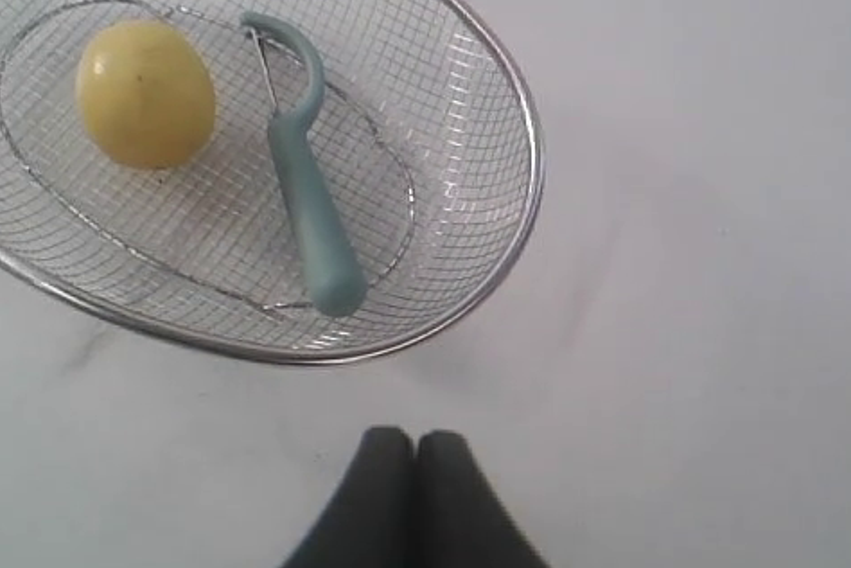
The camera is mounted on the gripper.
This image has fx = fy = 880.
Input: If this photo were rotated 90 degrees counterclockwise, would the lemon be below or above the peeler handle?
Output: Below.
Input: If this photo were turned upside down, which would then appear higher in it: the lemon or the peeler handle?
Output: The peeler handle.
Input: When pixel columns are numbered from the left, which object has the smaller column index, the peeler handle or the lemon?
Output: The lemon.
